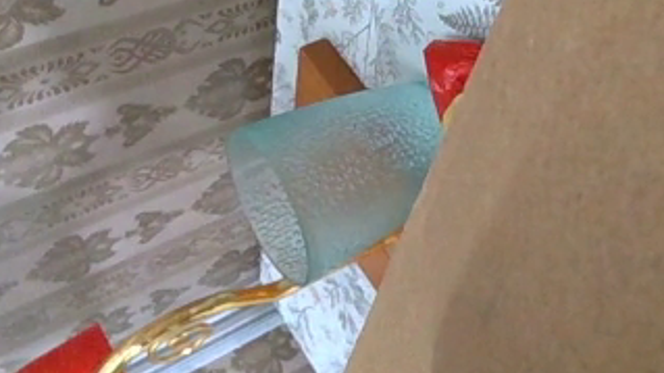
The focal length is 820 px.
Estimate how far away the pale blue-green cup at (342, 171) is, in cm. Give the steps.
Actual span ≈ 6.7 cm
Edge pixels: (322, 103), (366, 247)
Span in the image = sqrt((366 - 322)^2 + (247 - 103)^2) = 151 px
Distance from the camera = focal length * actual span / span in the image = 820 * 6.7 / 151 = 36.4 cm
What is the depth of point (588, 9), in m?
0.09
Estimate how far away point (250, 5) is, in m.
0.54
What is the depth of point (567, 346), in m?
0.07
